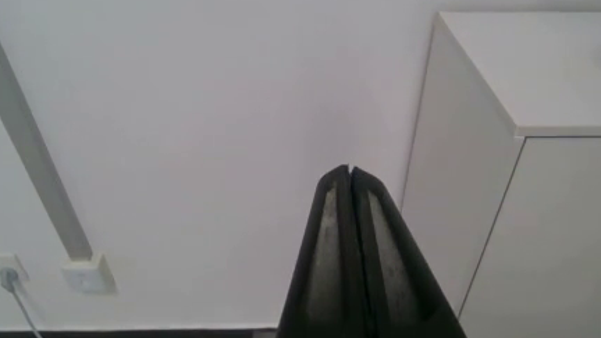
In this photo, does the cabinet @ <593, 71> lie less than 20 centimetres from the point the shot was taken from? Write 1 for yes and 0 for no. 0
